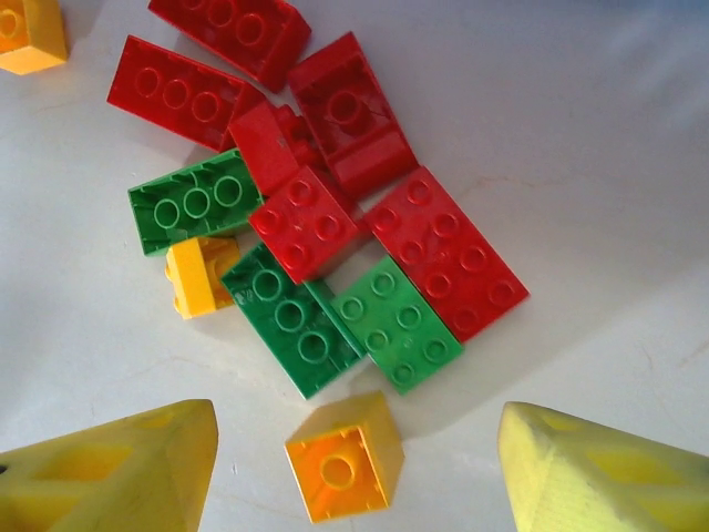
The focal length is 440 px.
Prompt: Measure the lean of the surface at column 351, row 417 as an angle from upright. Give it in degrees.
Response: 1

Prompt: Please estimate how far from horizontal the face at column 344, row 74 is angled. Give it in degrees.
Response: 22

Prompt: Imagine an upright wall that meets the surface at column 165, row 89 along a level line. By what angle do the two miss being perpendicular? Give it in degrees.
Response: 2

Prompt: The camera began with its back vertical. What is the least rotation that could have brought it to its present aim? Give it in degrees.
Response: 75

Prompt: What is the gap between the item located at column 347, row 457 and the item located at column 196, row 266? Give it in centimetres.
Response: 5.7

